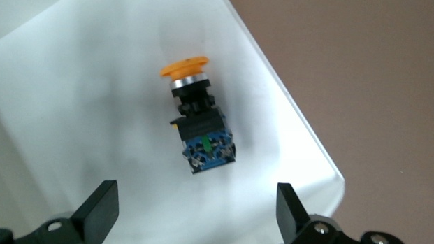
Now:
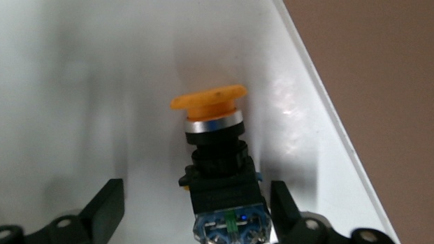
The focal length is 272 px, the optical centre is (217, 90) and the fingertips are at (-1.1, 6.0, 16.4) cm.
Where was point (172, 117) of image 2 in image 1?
[164, 85]
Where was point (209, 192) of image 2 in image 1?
[190, 126]
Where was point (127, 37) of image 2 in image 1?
[128, 38]
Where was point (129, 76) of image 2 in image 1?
[133, 65]
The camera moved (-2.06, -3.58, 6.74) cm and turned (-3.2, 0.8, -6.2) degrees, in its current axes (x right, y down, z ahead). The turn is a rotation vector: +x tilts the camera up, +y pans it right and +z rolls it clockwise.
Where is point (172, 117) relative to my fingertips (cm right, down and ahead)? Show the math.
In image 1: (164, 85)
Lens distortion: small
With the camera's turn undone = (164, 85) rotated by (3.2, -0.8, 6.2) degrees = (162, 64)
Disparity in y = 64 − 117 = -53 px
Pixels from centre = 64 − 90 = -26 px
Depth = (focal length × move down − pixels from centre × move ahead) ÷ disparity = (272 × (-3.58) − (-26) × 6.74) ÷ (-53) = (-973.76 − (-175.24)) ÷ (-53) = -798.52 ÷ (-53) = 15.1 cm
Right of the camera = (x − centre x) × depth ÷ focal length = (172 − 217) × 15.1 ÷ 272 = -2.5 cm
Down from the camera = (y − centre y) × depth ÷ focal length = (117 − 90) × 15.1 ÷ 272 = 1.5 cm
From the fingertips = (right, down, depth) − fingertips = (-2.5, 1.5, 15.1) − (-1.1, 6.0, 16.4) = (-1.4, -4.5, -1.3) cm
Between the fingers? no
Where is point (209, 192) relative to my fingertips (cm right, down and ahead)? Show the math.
In image 1: (190, 126)
Lens distortion: small
With the camera's turn undone = (190, 126) rotated by (3.2, -0.8, 6.2) degrees = (183, 107)
Disparity in y = 107 − 192 = -85 px
Pixels from centre = 107 − 90 = 17 px
Depth = (focal length × move down − pixels from centre × move ahead) ÷ disparity = (272 × (-3.58) − 17 × 6.74) ÷ (-85) = (-973.76 − 114.58) ÷ (-85) = -1088.34 ÷ (-85) = 12.8 cm
Right of the camera = (x − centre x) × depth ÷ focal length = (209 − 217) × 12.8 ÷ 272 = -0.4 cm
Down from the camera = (y − centre y) × depth ÷ focal length = (192 − 90) × 12.8 ÷ 272 = 4.8 cm
From the fingertips = (right, down, depth) − fingertips = (-0.4, 4.8, 12.8) − (-1.1, 6.0, 16.4) = (0.7, -1.2, -3.6) cm
Between the fingers? maybe
